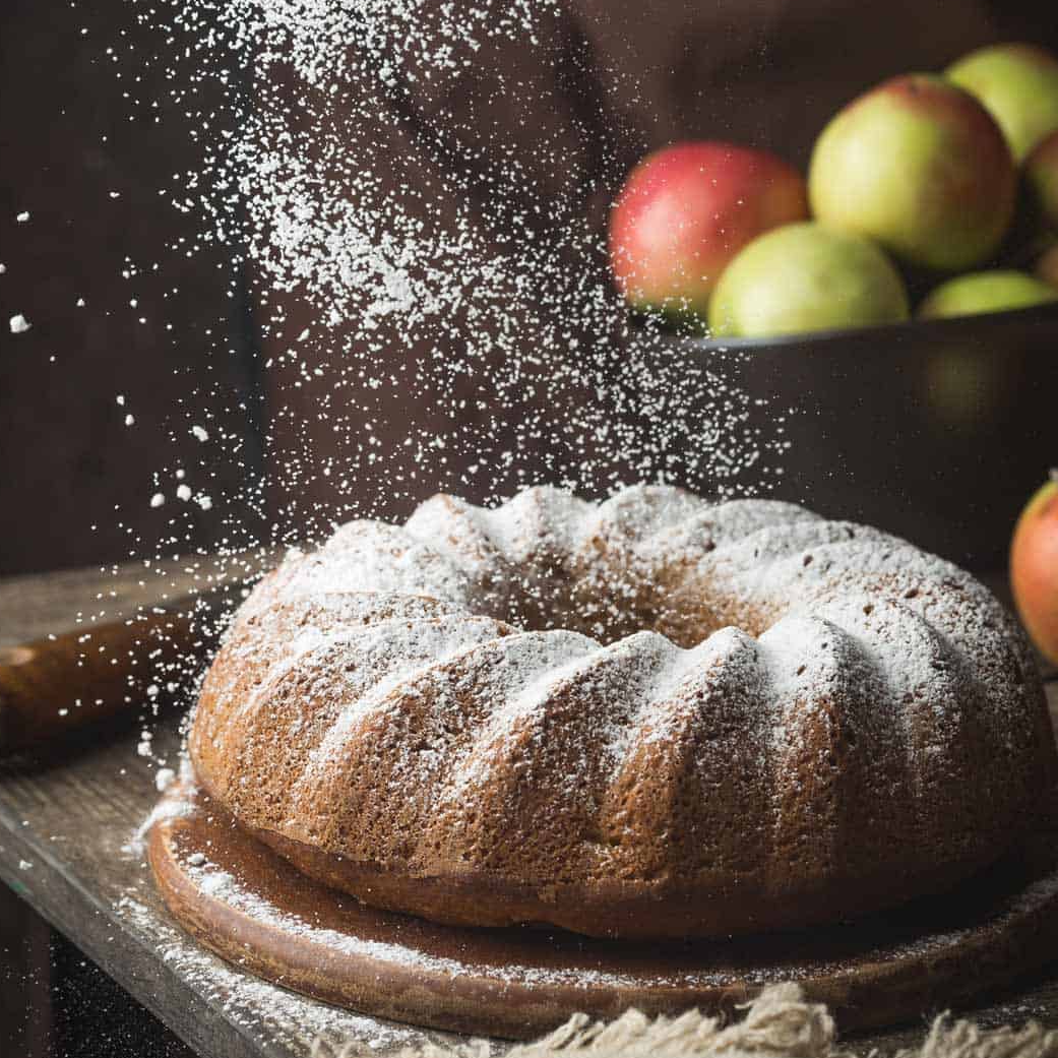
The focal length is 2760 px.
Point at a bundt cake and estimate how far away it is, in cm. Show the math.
Position in the image: (629, 712)
Opposite edges: (197, 705), (1046, 727)
Size in pixels = √((1046 - 197)² + (727 - 705)²) = 849 px
Physical size ≈ 22.4 cm
Depth = focal length · physical size / size in pixels = 2760 · 22.4 / 849 = 72.8 cm
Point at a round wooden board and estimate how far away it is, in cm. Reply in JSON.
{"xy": [595, 969], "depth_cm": 69.6}
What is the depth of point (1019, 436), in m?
0.966
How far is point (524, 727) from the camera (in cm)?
70.8
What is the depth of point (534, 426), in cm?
94.9
